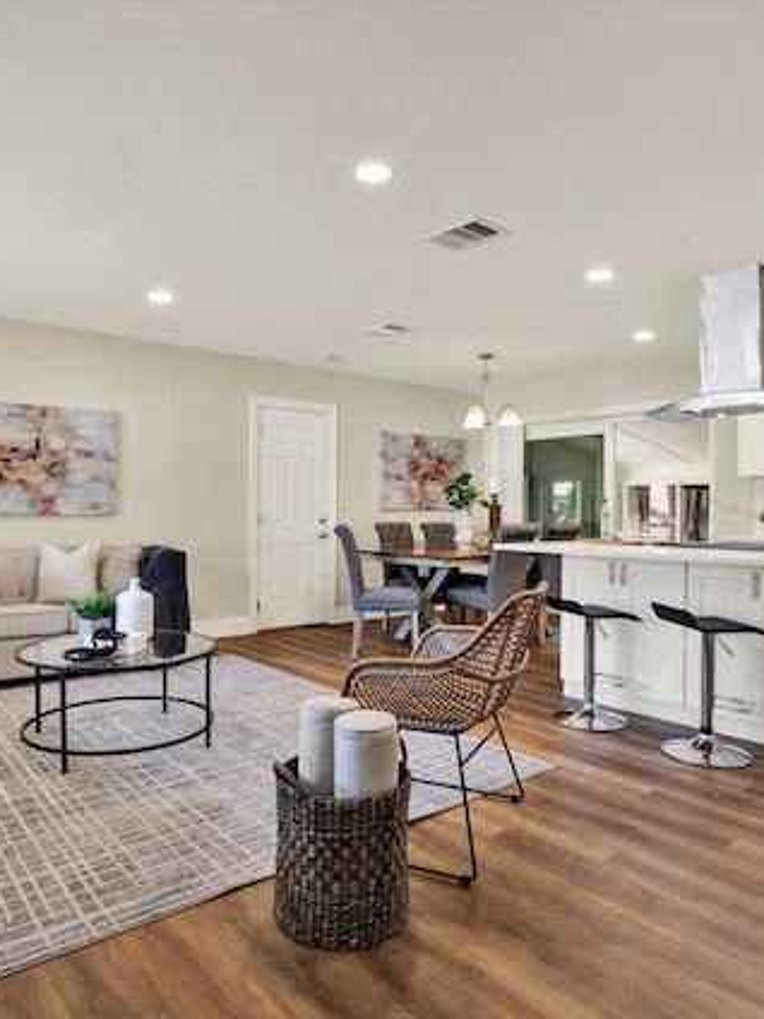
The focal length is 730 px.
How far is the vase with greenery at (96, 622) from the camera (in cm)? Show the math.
Opposite edges: (98, 591), (98, 647)
Physical span ≈ 25.6 cm
Span in pixels = 647 − 591 = 56 px
Distance = focal length × physical span ÷ span in pixels = 730 × 25.6 ÷ 56 = 333.7 cm
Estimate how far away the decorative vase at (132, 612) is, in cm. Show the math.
Opposite edges: (134, 576), (134, 657)
Physical span ≈ 38.1 cm
Span in pixels = 657 − 576 = 81 px
Distance = focal length × physical span ÷ span in pixels = 730 × 38.1 ÷ 81 = 343.4 cm
